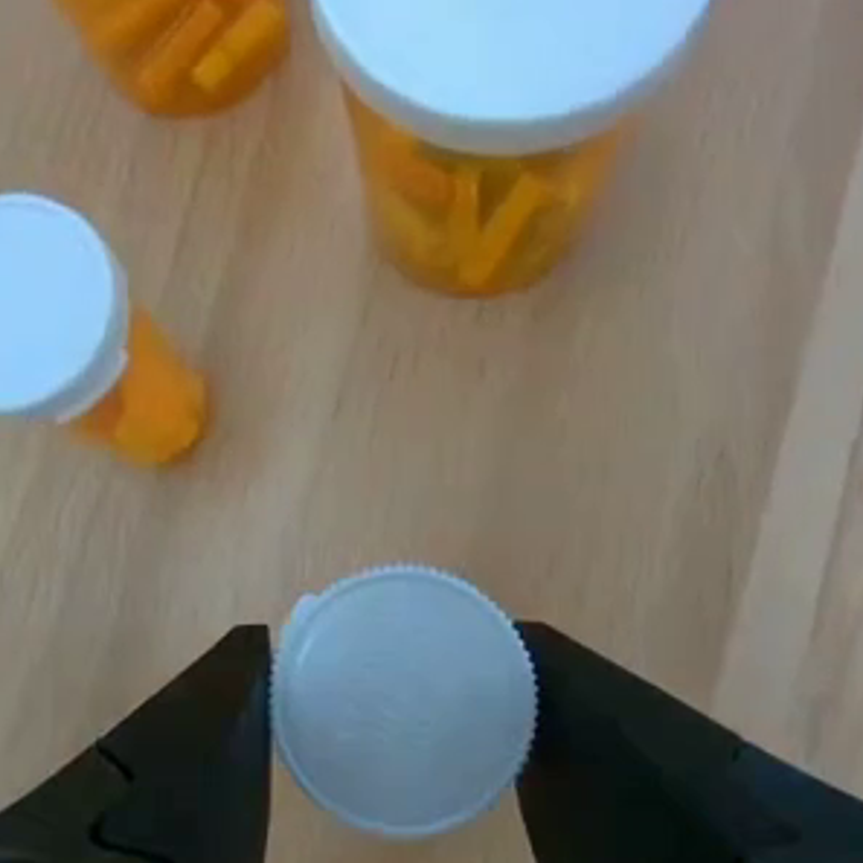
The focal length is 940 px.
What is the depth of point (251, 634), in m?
0.103
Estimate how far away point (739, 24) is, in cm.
16.2
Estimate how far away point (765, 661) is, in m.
0.288
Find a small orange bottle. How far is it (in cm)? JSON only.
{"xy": [399, 701], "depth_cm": 9.1}
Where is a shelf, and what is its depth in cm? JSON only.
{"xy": [669, 498], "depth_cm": 15.4}
